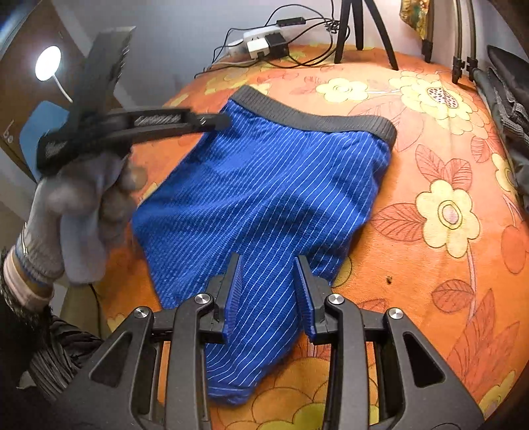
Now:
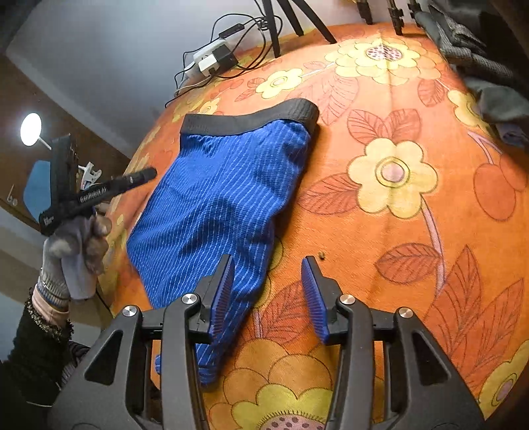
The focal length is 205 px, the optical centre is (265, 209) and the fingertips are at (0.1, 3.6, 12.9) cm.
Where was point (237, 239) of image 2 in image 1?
[307, 247]
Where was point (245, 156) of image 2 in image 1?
[321, 156]
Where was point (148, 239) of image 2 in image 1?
[167, 219]
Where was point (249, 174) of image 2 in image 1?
[326, 178]
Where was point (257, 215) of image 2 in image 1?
[339, 226]
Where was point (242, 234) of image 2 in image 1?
[317, 243]
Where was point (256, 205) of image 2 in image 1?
[338, 215]
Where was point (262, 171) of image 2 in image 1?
[345, 179]
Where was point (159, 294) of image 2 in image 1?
[176, 290]
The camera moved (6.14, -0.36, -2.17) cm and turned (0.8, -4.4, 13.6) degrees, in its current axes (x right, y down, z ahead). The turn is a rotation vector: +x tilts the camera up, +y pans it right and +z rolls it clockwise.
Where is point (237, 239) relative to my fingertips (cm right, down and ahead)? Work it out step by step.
In image 1: (307, 247)
Lens distortion: small
Corrected for the turn = (307, 247) rotated by (-0.8, 4.4, -13.6) degrees = (332, 238)
Shift in x = 332 - 237 = 95 px
Pixels from centre = 332 - 265 = 67 px
Depth = (focal length · move right - pixels from centre · move ahead) / shift = (205 · 6.14 - 67 · (-2.17)) / 95 = (1258.7 - (-145.39)) / 95 = 1404.09 / 95 = 14.8 cm
Right of the camera = (x - centre x) · depth / focal length = (237 - 265) · 14.8 / 205 = -2.0 cm
Down from the camera = (y - centre y) · depth / focal length = (239 - 209) · 14.8 / 205 = 2.2 cm
From the fingertips = (right, down, depth) - fingertips = (-2.0, 2.2, 14.8) - (0.1, 3.6, 12.9) = (-2.1, -1.4, 1.9) cm
Would the fingertips close on that exact spot? no
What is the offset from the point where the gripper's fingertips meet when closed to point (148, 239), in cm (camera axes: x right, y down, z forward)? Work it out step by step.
In image 1: (167, 219)
Lens distortion: too large to triangulate
Estimated depth ≈ 20.7 cm
Right of the camera ≈ -13.6 cm
Down from the camera ≈ 3.5 cm
From the fingertips = (right, down, depth) - fingertips = (-13.6, 3.5, 20.7) - (0.1, 3.6, 12.9) = (-13.7, -0.1, 7.8) cm
Would the fingertips close on that exact spot? no
